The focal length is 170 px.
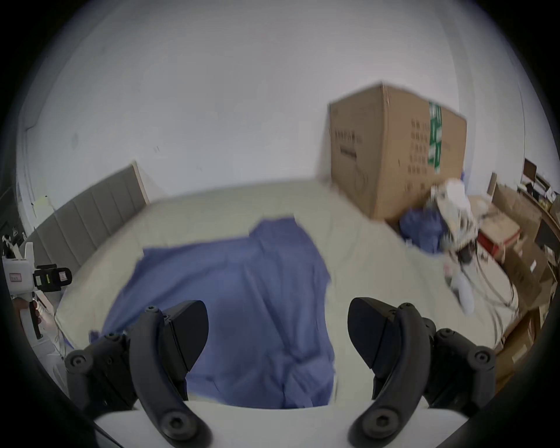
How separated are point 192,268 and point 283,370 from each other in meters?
0.37

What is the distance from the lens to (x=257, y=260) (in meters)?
0.44

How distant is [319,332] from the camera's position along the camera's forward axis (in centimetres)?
26.9

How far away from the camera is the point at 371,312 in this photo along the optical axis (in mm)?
76

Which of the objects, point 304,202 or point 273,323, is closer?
point 273,323

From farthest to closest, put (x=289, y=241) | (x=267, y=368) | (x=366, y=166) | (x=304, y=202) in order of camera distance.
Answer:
(x=304, y=202) > (x=366, y=166) > (x=289, y=241) > (x=267, y=368)

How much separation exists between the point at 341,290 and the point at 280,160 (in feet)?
3.03

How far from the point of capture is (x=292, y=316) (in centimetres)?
30.7

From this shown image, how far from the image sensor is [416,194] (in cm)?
51.4

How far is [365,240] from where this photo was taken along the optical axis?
489 millimetres

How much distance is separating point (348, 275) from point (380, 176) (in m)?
0.36

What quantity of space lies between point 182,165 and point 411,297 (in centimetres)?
141.4

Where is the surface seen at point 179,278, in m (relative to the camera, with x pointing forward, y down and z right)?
(0.407, 0.156, -0.292)

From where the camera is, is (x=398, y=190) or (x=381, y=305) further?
(x=398, y=190)

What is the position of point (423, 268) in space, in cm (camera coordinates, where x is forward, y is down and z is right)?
(35.0, 12.7, 41.3)

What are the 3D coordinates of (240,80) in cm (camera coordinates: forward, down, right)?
(75.5, -89.4, -24.6)

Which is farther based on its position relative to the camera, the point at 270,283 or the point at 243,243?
the point at 243,243

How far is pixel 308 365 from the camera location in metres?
0.21

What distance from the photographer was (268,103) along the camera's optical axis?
0.85m

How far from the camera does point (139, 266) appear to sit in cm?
42.5

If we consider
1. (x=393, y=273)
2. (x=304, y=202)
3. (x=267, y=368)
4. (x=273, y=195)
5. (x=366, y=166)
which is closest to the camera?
(x=267, y=368)

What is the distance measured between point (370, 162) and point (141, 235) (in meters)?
1.08

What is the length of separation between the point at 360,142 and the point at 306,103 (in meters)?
0.52
